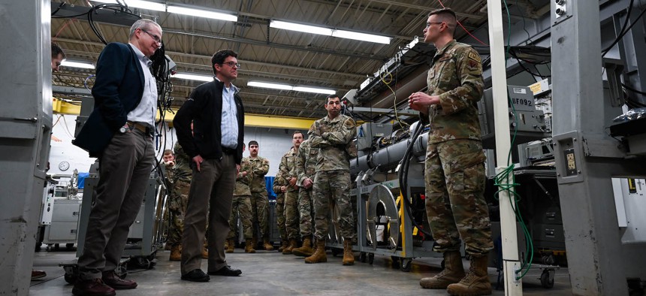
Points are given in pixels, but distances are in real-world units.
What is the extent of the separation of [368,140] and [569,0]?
2.87 m

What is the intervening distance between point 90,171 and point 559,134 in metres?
3.05

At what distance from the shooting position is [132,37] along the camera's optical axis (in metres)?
2.46

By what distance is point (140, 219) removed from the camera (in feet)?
10.9

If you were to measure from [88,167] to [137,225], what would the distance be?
37.0ft

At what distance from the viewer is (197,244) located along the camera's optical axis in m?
2.62

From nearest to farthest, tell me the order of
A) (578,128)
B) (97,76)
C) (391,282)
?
1. (578,128)
2. (97,76)
3. (391,282)

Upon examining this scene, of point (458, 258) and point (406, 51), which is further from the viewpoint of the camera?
point (406, 51)

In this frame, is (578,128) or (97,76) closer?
(578,128)

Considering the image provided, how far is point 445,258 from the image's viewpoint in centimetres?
242

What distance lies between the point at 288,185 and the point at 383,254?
2785 millimetres

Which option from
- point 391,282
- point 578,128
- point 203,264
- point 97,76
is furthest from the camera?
point 203,264

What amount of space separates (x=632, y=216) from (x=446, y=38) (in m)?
2.38

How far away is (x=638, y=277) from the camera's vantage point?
167 cm

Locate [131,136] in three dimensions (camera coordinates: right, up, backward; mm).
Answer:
(-1056, 64, -2188)

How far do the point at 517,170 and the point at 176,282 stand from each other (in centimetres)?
229

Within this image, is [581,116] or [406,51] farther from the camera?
[406,51]

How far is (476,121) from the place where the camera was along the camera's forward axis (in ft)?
7.63

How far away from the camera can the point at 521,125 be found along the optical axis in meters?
2.42

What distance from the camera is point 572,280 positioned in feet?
5.64

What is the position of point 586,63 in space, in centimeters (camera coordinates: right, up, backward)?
(118, 38, -177)

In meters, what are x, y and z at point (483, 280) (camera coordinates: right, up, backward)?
(0.85, -0.71, -2.11)

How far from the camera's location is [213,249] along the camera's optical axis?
2.85 m
